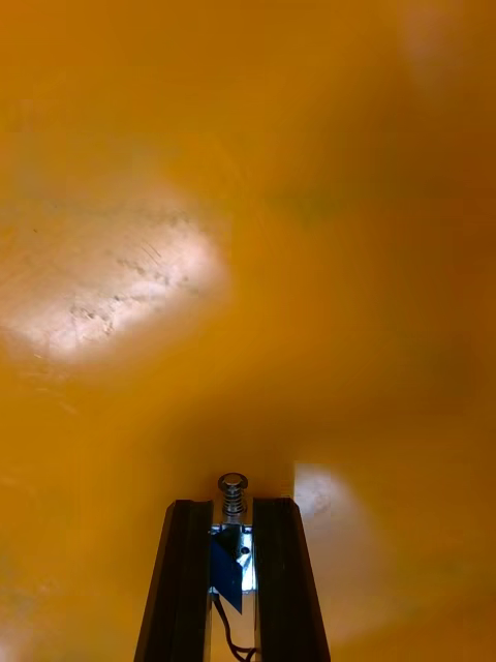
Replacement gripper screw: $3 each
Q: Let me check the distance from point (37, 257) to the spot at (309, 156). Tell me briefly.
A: Estimated: 2.5 inches.
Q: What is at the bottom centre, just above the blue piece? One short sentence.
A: It is a metal bolt with a spring-like coil around it.
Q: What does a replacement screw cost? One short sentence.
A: A replacement screw costs $3.
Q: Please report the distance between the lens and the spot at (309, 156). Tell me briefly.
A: Depth: 3.3 inches.
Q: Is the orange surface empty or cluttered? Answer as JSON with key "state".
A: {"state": "empty"}
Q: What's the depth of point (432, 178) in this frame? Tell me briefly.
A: About 3.3 inches from the camera.
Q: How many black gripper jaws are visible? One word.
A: Two
